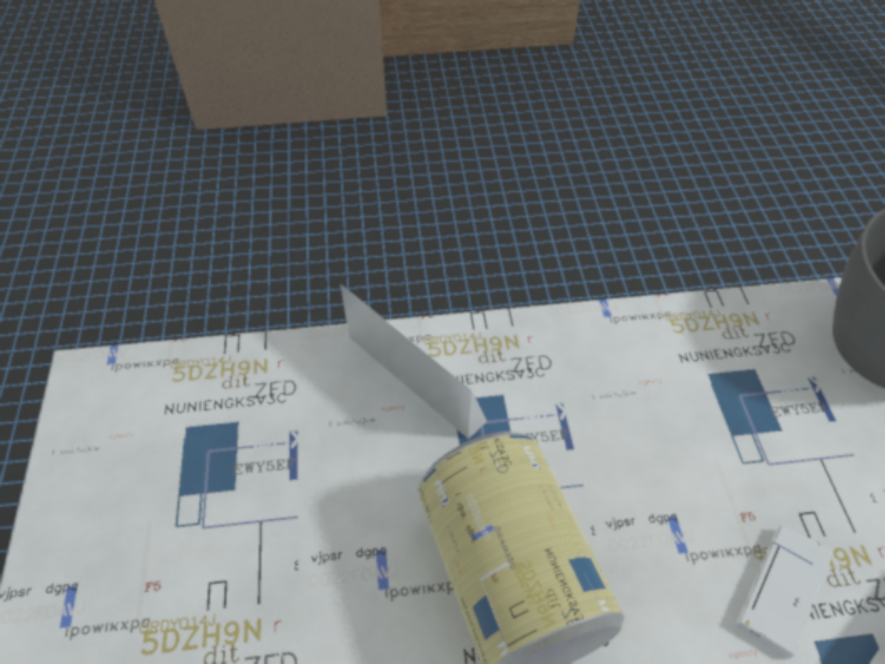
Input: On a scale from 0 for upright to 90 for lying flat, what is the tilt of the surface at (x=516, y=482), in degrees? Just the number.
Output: 78
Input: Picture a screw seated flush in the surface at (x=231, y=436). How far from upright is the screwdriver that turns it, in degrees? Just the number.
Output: 0
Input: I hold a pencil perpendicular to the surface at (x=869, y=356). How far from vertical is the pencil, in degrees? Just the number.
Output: 75
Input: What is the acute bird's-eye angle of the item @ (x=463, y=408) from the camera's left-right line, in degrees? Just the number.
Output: 44
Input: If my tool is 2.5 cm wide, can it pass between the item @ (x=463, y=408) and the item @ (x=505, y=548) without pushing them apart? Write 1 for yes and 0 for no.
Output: 1
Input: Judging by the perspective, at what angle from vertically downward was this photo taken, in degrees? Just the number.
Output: 37
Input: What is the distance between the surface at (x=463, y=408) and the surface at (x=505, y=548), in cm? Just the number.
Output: 11.1
